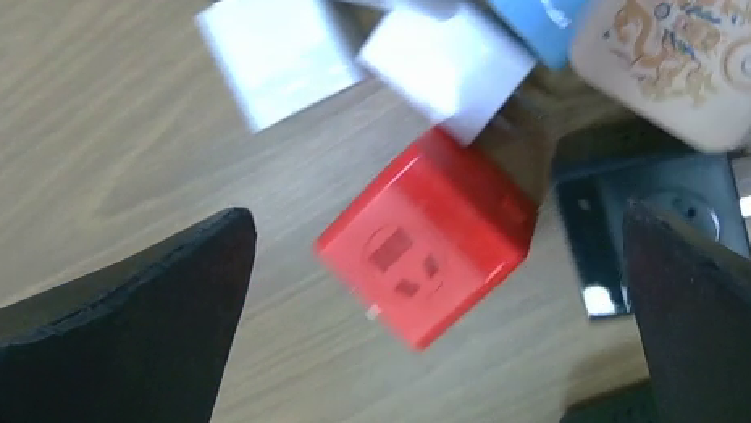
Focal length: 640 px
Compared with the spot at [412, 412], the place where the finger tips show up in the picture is higher.
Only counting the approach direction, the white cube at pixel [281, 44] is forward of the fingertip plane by 10.9 cm.
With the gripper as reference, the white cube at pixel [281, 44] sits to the left.
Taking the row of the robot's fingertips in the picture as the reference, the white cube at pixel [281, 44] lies above it.
